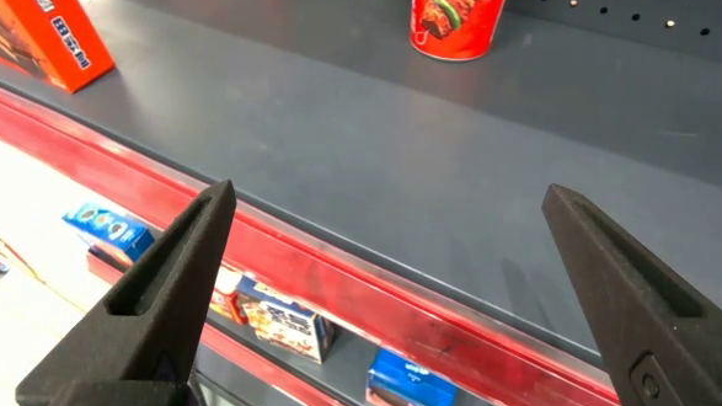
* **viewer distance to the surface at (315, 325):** 52.0 centimeters
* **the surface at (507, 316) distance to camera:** 20.5 centimeters
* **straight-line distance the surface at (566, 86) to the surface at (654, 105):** 6.6 centimeters
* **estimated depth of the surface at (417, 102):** 30.0 centimeters
